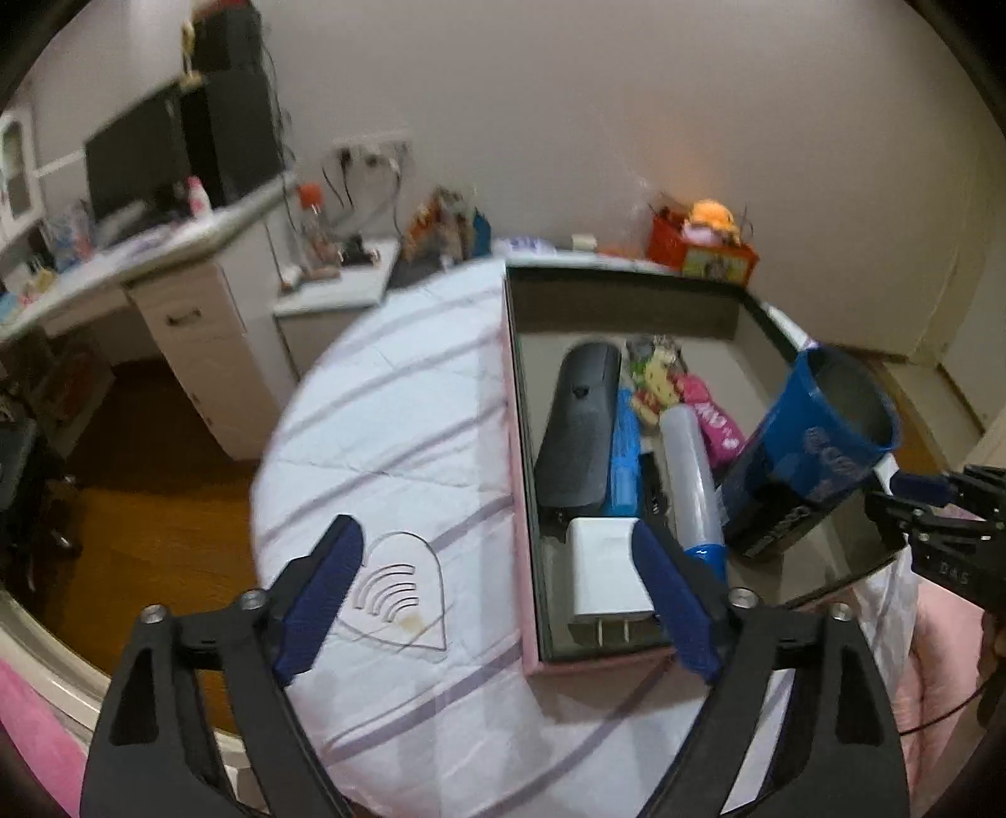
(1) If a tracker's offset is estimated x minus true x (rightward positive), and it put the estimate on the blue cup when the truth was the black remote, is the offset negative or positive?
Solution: positive
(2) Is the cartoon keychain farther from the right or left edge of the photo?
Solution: left
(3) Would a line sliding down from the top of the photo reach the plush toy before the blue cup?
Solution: yes
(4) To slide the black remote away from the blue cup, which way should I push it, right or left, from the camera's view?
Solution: left
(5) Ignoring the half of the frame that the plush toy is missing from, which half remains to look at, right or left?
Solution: right
